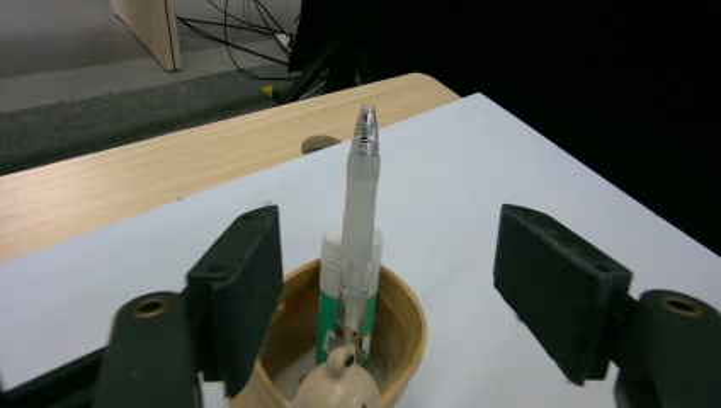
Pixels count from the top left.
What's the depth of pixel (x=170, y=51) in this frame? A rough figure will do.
about 147 centimeters
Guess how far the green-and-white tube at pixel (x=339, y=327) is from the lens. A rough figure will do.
about 14 centimeters
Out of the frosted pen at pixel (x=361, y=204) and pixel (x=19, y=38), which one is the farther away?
pixel (x=19, y=38)
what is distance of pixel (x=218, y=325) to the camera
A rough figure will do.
about 7 centimeters
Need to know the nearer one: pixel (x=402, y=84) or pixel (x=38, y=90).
pixel (x=402, y=84)
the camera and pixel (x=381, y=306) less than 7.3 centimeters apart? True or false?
false
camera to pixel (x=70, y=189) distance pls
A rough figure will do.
about 28 centimeters
